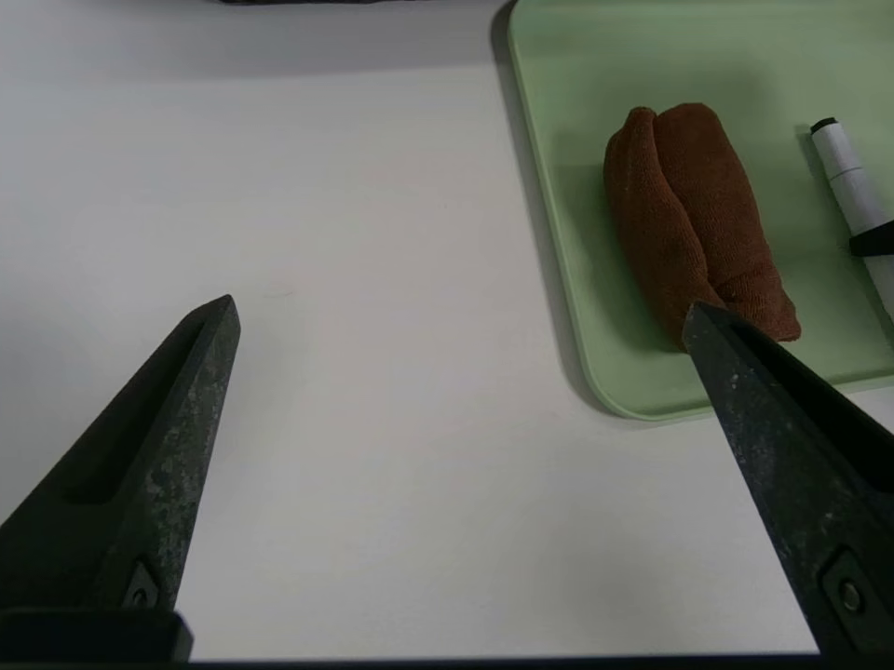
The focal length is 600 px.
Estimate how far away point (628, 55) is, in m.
0.376
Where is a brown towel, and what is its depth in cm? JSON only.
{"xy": [661, 245], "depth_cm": 29.1}
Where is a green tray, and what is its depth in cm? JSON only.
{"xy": [785, 61], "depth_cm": 39.4}
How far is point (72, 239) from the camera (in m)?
0.301
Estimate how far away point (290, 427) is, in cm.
29.3
